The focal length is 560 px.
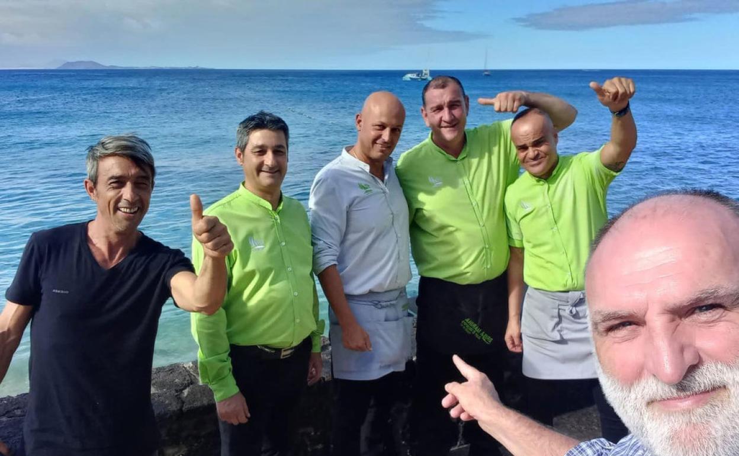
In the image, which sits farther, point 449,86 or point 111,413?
point 449,86

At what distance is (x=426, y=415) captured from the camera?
3.51 meters

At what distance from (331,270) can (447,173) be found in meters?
0.94

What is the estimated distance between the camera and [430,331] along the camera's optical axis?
11.2 ft

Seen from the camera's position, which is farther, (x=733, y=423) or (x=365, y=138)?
(x=365, y=138)

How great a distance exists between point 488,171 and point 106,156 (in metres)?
2.09

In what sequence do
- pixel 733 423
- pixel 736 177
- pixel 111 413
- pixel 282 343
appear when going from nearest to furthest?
pixel 733 423 → pixel 111 413 → pixel 282 343 → pixel 736 177

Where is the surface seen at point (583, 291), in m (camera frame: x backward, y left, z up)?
(-3.08, -1.18, -0.35)

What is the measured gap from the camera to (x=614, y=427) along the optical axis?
287cm

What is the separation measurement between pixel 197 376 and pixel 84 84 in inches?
3160

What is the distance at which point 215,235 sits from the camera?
216cm

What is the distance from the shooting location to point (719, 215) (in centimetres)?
132

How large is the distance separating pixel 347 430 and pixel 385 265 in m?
0.99

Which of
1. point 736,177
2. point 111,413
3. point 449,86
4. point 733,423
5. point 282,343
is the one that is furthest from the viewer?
point 736,177

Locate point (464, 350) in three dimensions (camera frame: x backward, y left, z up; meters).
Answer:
(-3.39, -0.58, -0.74)

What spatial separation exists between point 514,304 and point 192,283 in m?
1.96

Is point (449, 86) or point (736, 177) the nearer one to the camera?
point (449, 86)

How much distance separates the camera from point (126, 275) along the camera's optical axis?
2.36 meters

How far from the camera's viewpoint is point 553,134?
318 centimetres

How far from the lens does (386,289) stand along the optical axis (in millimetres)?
3234

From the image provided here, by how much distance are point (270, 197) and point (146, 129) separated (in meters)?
29.5

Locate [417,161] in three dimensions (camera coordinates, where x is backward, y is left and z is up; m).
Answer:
(-3.45, -0.30, 0.41)

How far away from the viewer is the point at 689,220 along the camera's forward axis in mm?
1325
